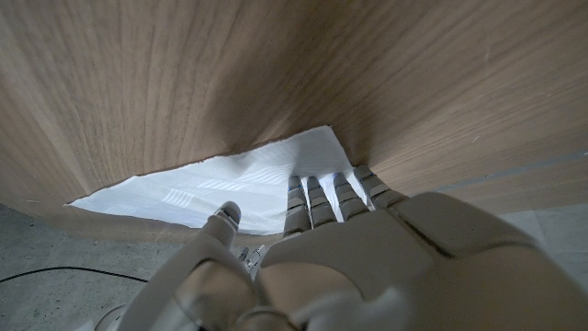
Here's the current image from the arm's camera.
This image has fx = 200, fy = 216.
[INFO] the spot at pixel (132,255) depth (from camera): 0.77 metres.
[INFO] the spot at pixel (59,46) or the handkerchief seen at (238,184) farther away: The handkerchief seen at (238,184).
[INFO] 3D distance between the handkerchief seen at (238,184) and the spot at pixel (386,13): 0.18 metres.
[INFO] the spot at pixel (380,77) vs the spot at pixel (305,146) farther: The spot at pixel (305,146).
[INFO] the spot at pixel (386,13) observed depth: 0.07 metres.
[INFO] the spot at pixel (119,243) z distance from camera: 0.76 metres.
